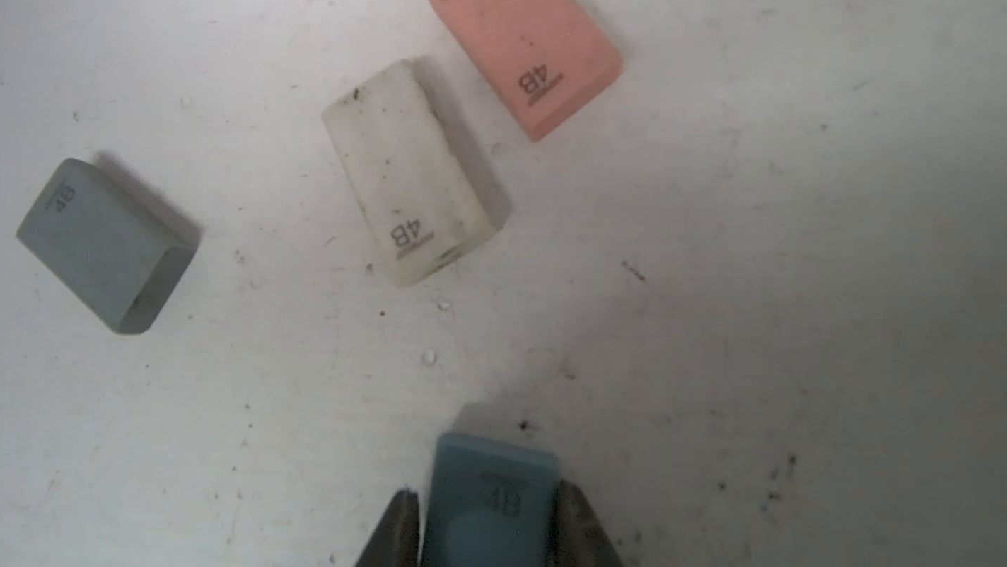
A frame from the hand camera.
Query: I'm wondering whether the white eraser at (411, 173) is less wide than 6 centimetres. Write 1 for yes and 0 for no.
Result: 1
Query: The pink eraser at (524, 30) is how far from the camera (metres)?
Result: Roughly 0.107 metres.
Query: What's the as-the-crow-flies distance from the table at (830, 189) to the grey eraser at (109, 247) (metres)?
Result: Roughly 0.168 metres.
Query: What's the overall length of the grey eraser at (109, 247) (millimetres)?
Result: Roughly 45 millimetres.
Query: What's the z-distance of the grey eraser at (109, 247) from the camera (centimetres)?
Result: Roughly 12.0 centimetres.
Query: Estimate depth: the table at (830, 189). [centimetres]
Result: Roughly 9.8 centimetres.
